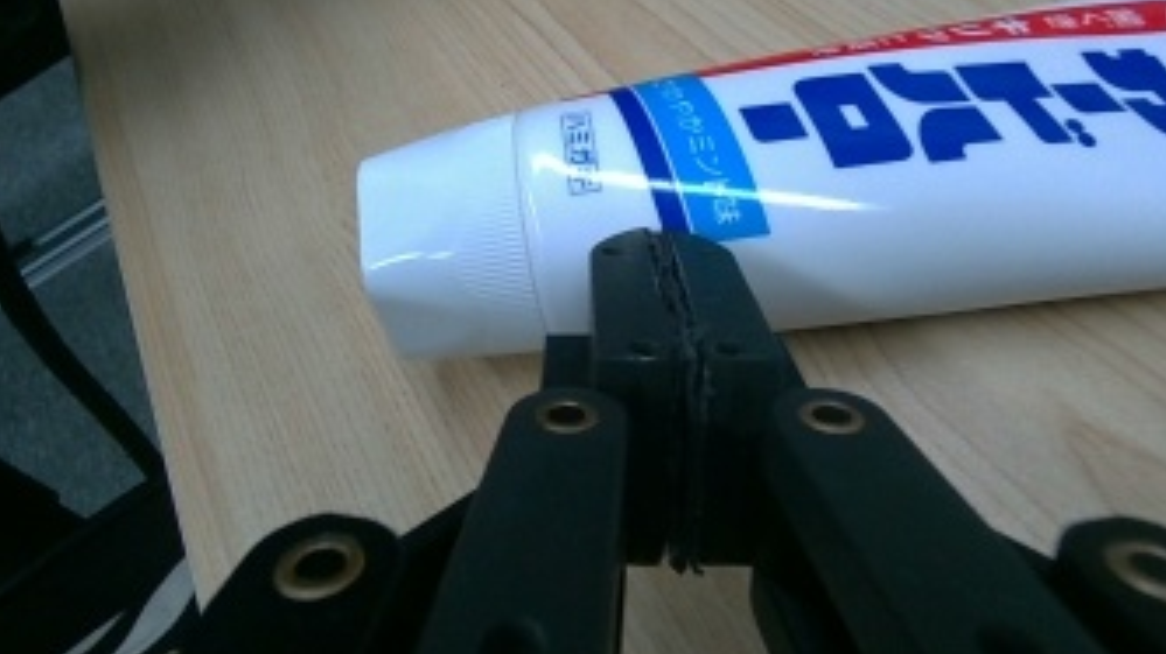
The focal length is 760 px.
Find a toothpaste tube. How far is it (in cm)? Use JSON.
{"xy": [1073, 148], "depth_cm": 10.6}
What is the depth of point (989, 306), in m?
0.115
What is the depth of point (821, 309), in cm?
11.3
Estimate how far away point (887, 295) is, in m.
0.110
